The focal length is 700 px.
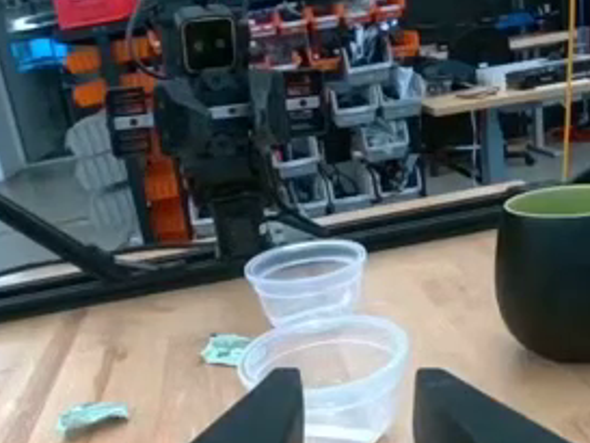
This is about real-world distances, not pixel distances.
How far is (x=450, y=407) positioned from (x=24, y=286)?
77.1cm

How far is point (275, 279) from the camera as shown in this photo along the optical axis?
2.027ft

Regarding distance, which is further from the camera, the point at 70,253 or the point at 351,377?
the point at 70,253

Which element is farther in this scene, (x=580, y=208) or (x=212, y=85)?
(x=212, y=85)

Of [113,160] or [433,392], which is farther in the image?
[113,160]

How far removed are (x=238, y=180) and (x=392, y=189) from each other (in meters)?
1.767

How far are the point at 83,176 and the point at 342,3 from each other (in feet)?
4.256

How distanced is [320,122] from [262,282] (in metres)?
1.869

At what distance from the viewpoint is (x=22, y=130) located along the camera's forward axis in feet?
17.591

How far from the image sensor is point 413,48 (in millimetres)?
2444

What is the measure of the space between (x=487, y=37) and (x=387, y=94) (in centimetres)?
172.5

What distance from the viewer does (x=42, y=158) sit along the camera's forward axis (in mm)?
5436

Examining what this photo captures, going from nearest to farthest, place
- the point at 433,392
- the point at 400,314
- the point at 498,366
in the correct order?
1. the point at 433,392
2. the point at 498,366
3. the point at 400,314

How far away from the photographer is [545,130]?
4.724m

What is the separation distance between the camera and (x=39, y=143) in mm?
5398

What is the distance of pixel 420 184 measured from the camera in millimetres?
2480

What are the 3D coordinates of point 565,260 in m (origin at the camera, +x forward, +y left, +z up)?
(0.434, -0.168, -0.025)

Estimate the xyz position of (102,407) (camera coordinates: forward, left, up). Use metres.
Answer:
(0.492, 0.139, -0.134)

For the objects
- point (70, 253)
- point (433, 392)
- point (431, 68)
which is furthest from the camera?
point (431, 68)

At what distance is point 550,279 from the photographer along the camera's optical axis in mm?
441

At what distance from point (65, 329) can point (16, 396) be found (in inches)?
5.36

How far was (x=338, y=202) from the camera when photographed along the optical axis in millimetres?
2444

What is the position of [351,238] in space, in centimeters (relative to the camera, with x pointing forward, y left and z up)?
(76.9, -6.1, -2.0)
